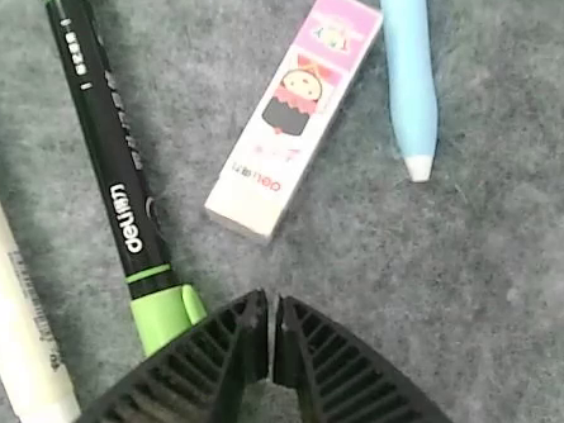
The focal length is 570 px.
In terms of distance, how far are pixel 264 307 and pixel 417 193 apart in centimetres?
4.9

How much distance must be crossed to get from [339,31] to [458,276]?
66mm

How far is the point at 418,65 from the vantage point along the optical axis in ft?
0.447

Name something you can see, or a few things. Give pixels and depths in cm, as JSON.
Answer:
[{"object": "pink-and-white eraser", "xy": [294, 110], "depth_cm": 12.8}, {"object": "green-black marker", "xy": [107, 145], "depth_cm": 12.8}]

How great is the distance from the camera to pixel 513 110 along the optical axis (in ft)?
0.481

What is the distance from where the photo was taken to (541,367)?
14.0cm

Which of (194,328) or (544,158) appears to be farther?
(544,158)

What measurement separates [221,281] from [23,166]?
0.173ft

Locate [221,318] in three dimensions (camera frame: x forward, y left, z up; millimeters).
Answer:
(114, 12, -21)

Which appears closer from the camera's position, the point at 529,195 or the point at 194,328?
the point at 194,328

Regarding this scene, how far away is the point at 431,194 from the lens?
0.466 feet

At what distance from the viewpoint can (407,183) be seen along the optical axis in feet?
0.465

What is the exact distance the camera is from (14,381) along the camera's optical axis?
0.393 ft

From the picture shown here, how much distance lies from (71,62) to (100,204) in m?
0.032

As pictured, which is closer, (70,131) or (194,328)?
(194,328)

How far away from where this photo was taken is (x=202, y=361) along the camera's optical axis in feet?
0.339

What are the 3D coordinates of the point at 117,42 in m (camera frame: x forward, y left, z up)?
(0.142, 0.040, 0.041)

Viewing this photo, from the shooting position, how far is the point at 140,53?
5.59 inches
